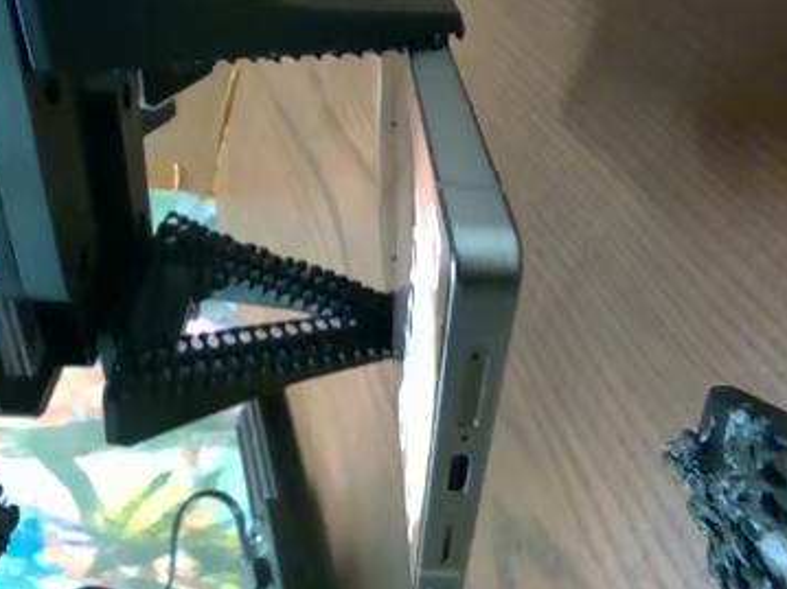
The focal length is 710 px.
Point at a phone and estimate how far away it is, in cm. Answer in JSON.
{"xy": [452, 246], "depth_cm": 8.4}
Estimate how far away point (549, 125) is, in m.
0.259
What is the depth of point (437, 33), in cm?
13.5
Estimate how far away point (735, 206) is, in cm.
18.3
